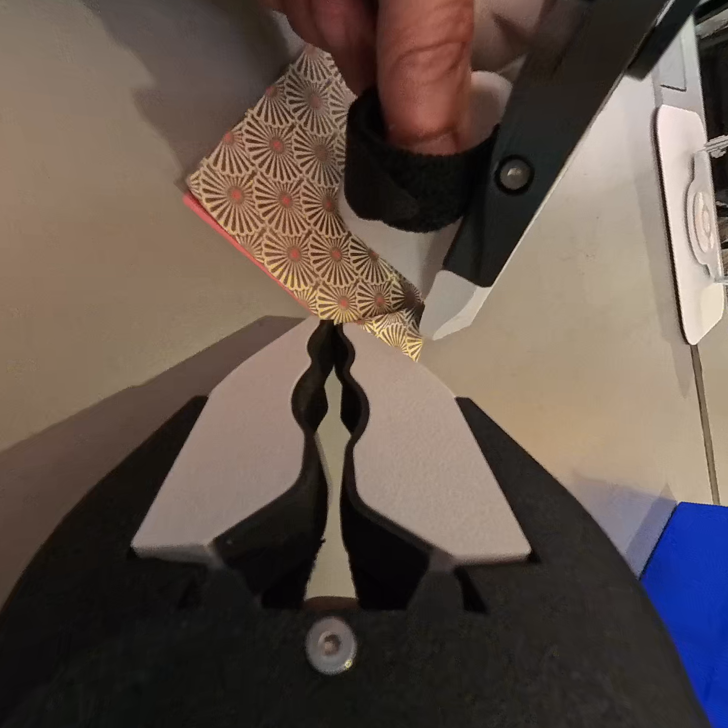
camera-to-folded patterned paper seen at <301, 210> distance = 140 mm
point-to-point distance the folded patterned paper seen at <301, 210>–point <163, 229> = 48 mm
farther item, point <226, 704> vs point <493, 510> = point <493, 510>
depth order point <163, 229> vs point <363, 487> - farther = point <163, 229>
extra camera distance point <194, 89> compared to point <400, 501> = 45 mm
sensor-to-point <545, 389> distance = 246 mm
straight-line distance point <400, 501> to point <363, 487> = 7 mm
